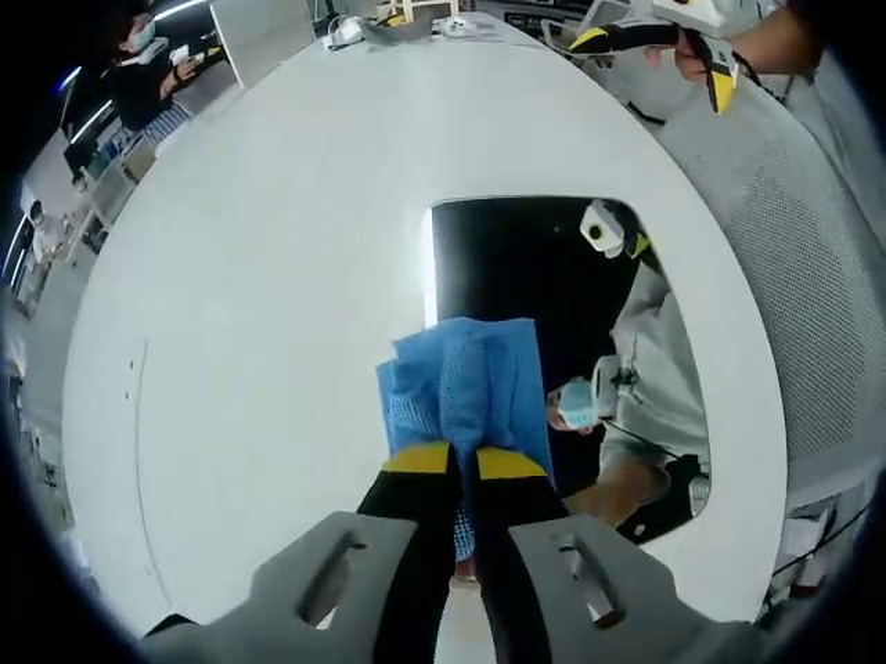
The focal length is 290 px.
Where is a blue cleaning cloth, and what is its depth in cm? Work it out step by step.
Location: (463, 381)
Endpoints: (382, 412), (543, 395)
Size in the image = √((543 − 382)² + (412 − 395)²) = 162 px
Physical size ≈ 7.2 cm
Depth = focal length × physical size / size in the image = 290 × 7.2 / 162 = 12.9 cm
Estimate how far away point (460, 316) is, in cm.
16.1
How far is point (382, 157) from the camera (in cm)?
23.2
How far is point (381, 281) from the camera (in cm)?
17.7
